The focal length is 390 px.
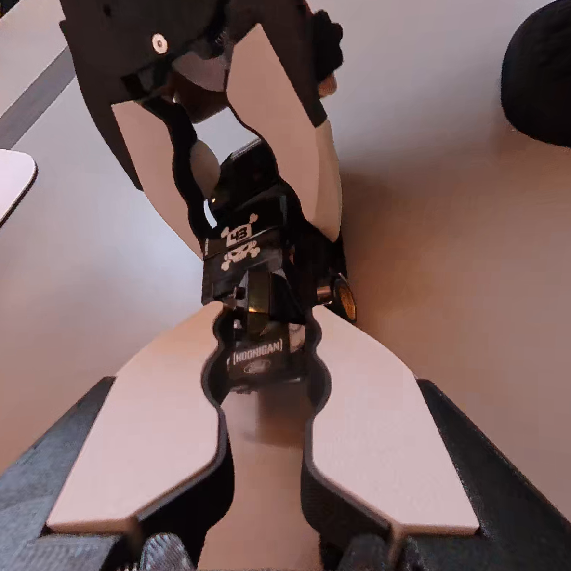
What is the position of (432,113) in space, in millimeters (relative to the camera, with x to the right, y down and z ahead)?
(101, -115, 293)

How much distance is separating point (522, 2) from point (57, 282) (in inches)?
16.02

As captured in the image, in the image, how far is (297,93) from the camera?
165 mm

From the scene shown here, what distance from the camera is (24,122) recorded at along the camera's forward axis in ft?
1.266

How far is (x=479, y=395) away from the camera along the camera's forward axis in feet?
0.614

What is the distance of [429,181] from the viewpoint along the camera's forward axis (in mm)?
262

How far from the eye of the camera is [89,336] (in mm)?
245

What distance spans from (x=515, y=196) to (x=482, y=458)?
0.215 meters

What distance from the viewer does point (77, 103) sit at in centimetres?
38.6

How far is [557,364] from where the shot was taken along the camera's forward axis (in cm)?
18.9

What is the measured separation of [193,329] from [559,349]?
18.2cm

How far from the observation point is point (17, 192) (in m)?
0.330

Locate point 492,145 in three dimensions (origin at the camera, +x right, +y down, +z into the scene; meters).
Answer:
(0.131, -0.085, 0.268)

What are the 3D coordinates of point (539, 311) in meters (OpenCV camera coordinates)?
(0.130, 0.016, 0.205)

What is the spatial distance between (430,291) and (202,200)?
0.442ft

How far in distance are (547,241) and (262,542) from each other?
21.9cm

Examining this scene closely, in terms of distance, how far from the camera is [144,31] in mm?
165
